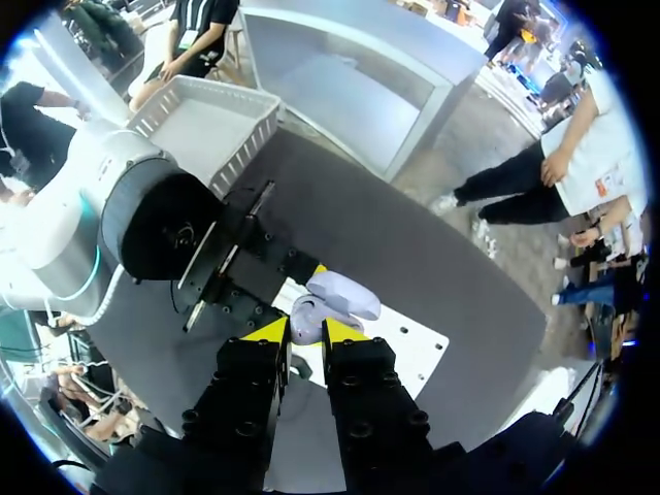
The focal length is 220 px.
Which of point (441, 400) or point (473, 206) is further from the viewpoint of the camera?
point (473, 206)

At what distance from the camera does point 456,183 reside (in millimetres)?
1113

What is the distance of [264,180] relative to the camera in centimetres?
34.8

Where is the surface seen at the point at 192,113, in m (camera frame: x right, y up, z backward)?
(-0.291, 0.299, -0.385)

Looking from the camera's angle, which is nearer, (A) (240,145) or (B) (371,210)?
(A) (240,145)

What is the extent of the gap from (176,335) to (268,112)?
403mm

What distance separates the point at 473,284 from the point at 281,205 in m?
0.36

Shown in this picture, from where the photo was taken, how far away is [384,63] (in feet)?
1.88

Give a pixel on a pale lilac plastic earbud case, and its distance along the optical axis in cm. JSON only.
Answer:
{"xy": [332, 300], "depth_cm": 12.1}

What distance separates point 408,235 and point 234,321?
1.010 ft

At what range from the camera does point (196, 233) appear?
12.9 cm

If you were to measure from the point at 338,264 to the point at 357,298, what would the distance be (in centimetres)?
20.4

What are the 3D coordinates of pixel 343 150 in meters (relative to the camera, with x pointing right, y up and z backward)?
(0.162, 0.555, -1.235)

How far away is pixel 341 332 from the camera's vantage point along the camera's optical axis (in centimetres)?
9.6

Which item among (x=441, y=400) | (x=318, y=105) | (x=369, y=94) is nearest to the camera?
(x=441, y=400)

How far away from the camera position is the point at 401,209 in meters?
0.34

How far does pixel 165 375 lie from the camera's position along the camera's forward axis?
28.1 centimetres

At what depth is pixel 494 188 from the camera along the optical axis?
0.76 meters
